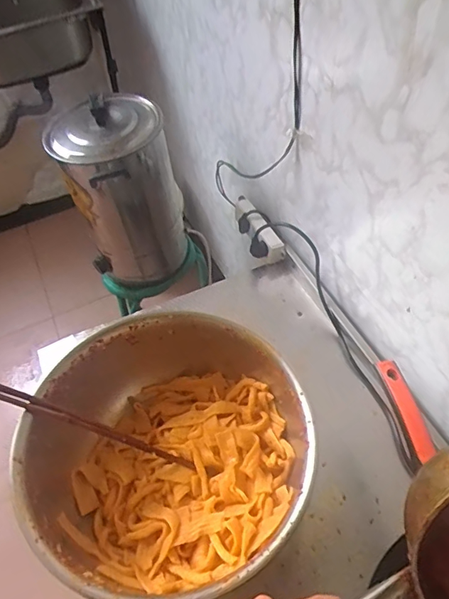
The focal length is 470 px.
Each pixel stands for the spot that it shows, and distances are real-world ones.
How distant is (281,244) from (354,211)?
0.250m

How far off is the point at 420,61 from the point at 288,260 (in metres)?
0.521

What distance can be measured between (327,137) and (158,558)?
0.640m

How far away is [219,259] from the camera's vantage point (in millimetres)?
1497

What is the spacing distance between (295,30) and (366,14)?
0.139 metres

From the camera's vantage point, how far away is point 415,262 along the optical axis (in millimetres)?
639

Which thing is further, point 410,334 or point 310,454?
point 410,334

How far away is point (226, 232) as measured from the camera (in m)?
1.410

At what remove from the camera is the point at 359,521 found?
0.692 metres

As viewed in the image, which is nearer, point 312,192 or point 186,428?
point 186,428

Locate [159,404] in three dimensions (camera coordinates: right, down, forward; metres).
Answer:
(-0.111, 0.179, 0.797)

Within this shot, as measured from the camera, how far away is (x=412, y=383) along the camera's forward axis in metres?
0.759

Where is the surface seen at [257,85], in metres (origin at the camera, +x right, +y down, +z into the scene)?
(0.058, -0.377, 0.826)

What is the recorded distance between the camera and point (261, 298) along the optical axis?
0.976 m

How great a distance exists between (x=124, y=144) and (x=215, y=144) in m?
0.285

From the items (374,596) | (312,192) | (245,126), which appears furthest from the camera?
(245,126)

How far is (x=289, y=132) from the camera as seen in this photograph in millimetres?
790

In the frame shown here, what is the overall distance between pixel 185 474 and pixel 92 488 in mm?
148

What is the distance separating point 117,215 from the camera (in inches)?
41.39

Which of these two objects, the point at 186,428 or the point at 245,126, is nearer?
the point at 186,428

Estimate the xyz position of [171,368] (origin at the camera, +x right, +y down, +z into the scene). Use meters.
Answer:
(-0.089, 0.117, 0.788)

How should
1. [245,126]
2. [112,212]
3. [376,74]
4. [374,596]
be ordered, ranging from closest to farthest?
[374,596], [376,74], [245,126], [112,212]

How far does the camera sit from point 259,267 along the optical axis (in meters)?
1.007
